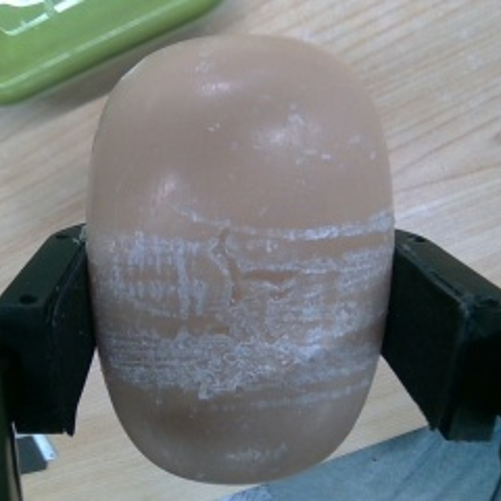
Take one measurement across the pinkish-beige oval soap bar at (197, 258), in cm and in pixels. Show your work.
Actual size ≈ 4.9 cm
Opposite edges: (90, 258), (391, 258)
Apparent size = 391 − 90 = 301 px
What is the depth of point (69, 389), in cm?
7.6
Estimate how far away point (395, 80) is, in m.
0.155
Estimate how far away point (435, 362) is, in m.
0.071
